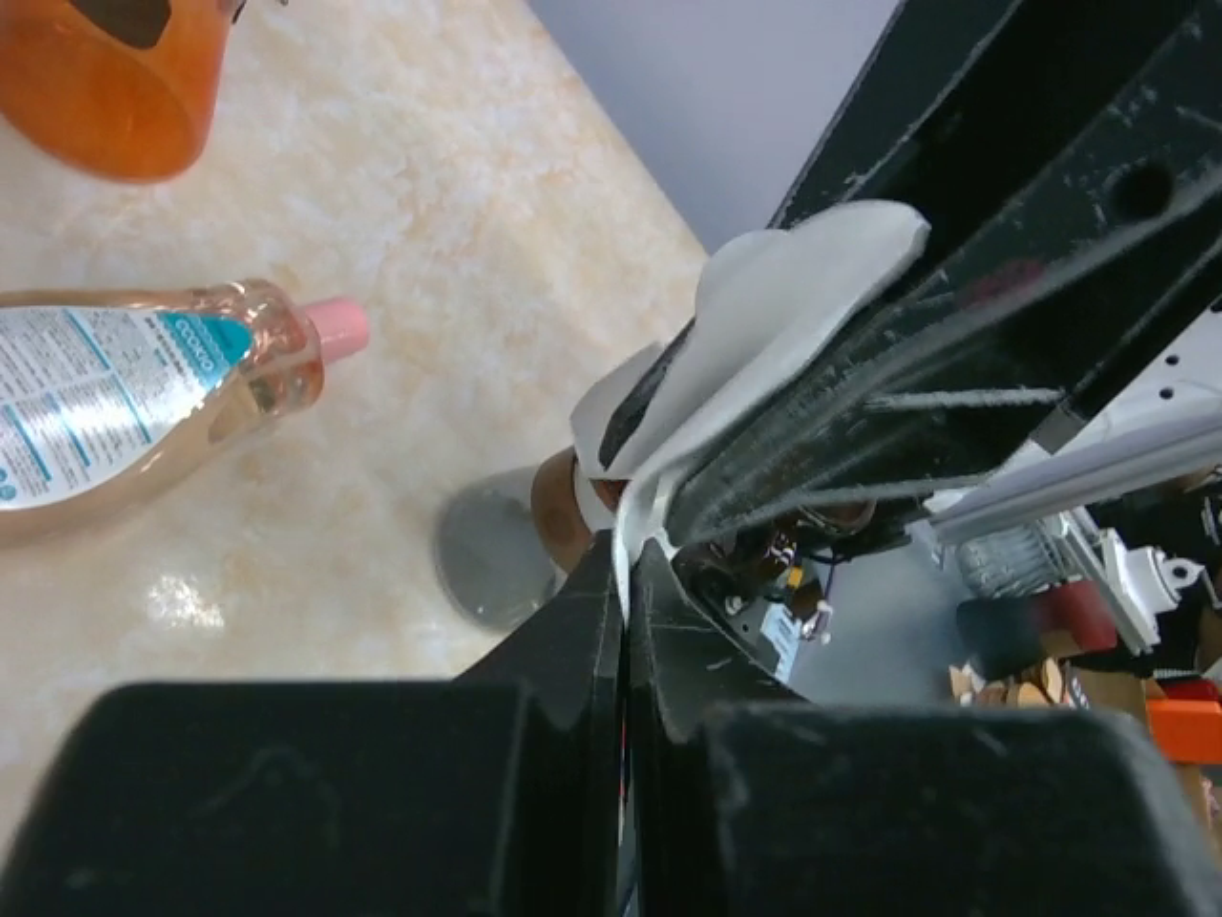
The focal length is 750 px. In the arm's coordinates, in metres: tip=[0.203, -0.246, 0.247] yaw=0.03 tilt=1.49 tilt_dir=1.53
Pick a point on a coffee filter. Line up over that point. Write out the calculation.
Coffee filter: at (783, 306)
Going straight down, the gripper lands at: (625, 555)
Offset right in the picture: about -0.014 m (as if seen from straight overhead; perspective puts the point's pixel right of the landing spot)
Offset up in the picture: about 0.019 m
Picture right, in the arm's axes = (cos(yaw), sin(yaw)) = (cos(0.03), sin(0.03)) = (1.000, 0.030)
Picture up, in the arm's axes = (-sin(yaw), cos(yaw)) = (-0.030, 1.000)
Move = offset right * picture right + offset up * picture up = -0.014 * (1.000, 0.030) + 0.019 * (-0.030, 1.000) = (-0.015, 0.019) m
Target = tip + move = (0.203, -0.246) + (-0.015, 0.019) = (0.188, -0.227) m
Length of the move = sqrt((-0.015)^2 + 0.019^2) = 0.024 m
Lined up before the move (within 0.02 m)? 0.024 >= 0.02, so no
